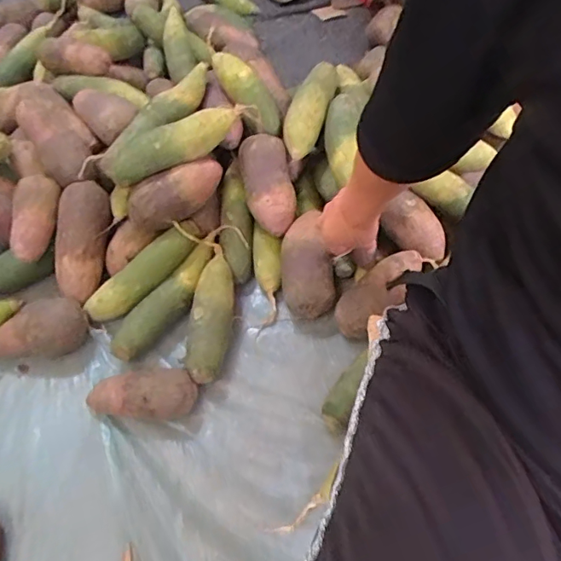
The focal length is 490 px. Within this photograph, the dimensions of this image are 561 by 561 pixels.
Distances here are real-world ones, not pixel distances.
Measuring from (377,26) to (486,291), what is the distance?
887mm

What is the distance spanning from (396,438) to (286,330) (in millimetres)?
437

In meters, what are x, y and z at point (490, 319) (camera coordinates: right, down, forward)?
(0.126, 0.023, 0.297)

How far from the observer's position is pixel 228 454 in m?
0.63

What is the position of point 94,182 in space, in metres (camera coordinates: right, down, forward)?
(-0.285, -0.149, 0.754)

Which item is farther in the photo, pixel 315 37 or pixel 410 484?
pixel 315 37

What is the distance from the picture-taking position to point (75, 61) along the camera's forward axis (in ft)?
2.95

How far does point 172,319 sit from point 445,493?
0.52m

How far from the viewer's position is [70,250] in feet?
2.33

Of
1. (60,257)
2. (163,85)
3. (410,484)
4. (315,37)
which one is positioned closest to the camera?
(410,484)

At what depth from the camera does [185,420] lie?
653 millimetres

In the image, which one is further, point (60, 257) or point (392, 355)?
point (60, 257)

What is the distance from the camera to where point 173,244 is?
0.72 metres

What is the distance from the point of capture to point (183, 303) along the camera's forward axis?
0.72 metres

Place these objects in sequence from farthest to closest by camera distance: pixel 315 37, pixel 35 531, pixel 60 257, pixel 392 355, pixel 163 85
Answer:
pixel 315 37 > pixel 163 85 > pixel 60 257 > pixel 35 531 > pixel 392 355

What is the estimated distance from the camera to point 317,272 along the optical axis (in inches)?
27.77

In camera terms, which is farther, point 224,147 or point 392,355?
point 224,147

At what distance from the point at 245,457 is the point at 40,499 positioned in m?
0.26

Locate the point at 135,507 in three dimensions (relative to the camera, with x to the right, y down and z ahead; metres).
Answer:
(-0.178, 0.278, 0.604)

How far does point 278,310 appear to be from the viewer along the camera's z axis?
0.74 metres

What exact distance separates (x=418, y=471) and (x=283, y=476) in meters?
0.38

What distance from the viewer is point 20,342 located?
66.7 centimetres

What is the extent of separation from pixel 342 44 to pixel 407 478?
113.6cm
